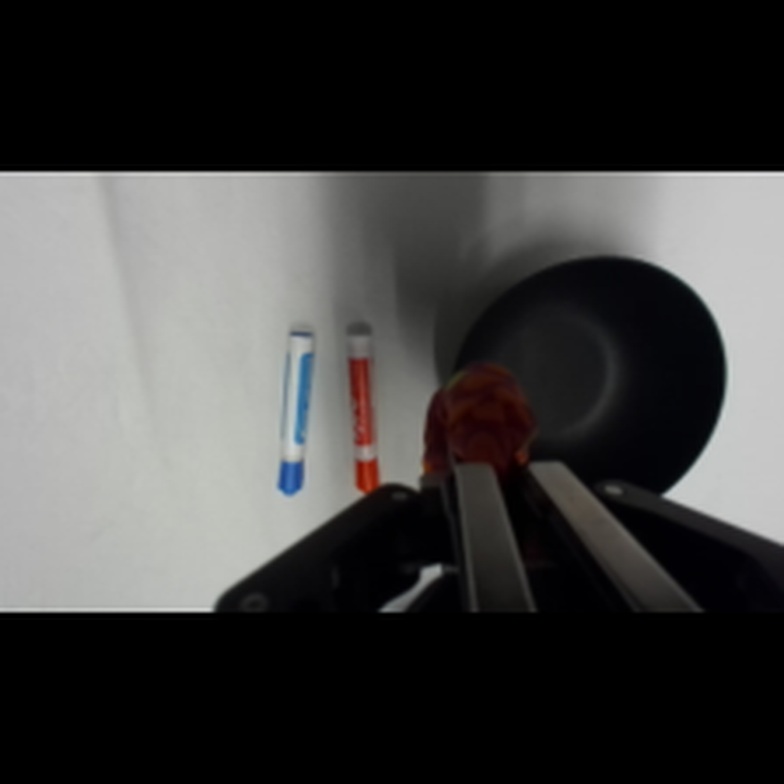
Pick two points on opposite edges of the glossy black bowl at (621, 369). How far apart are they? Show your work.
Actual span ≈ 14.0 cm
Edge pixels: (537, 442), (688, 291)
Span in pixels = √((688 − 537)² + (442 − 291)²) = 214 px
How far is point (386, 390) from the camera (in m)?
0.316
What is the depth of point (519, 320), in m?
0.302
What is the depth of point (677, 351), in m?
0.277
